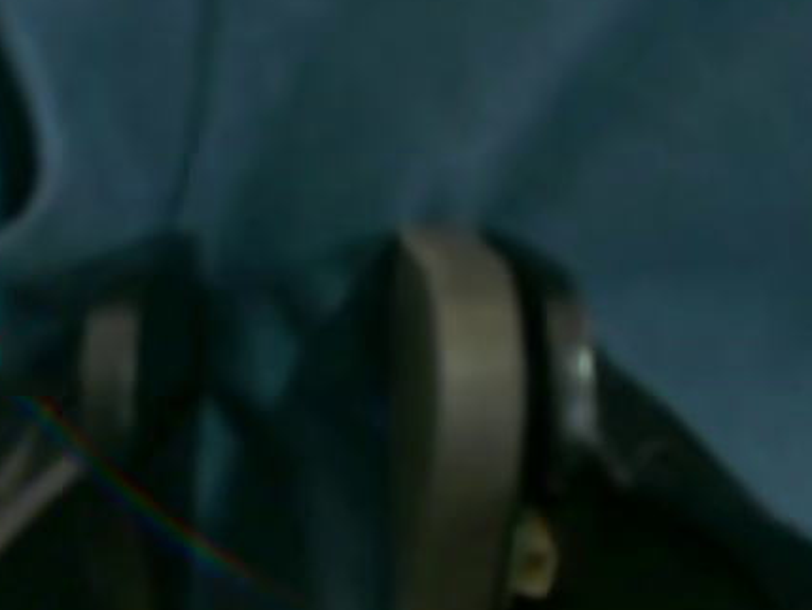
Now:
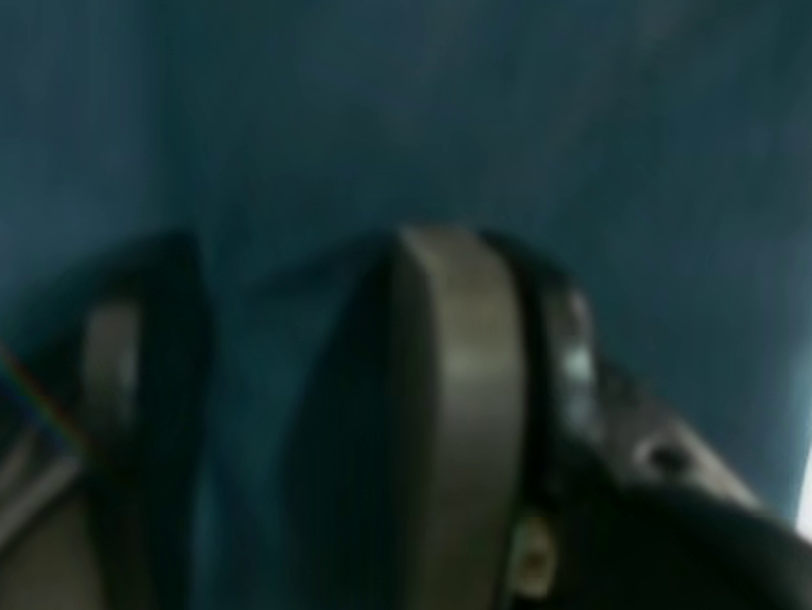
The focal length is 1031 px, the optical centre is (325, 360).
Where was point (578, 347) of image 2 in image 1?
on the gripper
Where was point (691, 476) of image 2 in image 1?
on the gripper
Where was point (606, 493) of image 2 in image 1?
on the gripper
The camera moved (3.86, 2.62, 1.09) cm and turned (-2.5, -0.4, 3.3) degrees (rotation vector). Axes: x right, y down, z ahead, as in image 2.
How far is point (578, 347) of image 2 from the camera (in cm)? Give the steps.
Same point in image 1: it moves with the camera, so can't triangulate
Depth by eye ≈ 9.0 cm
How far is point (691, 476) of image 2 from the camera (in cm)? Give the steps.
Same point in image 1: it moves with the camera, so can't triangulate
Depth by eye ≈ 8.2 cm
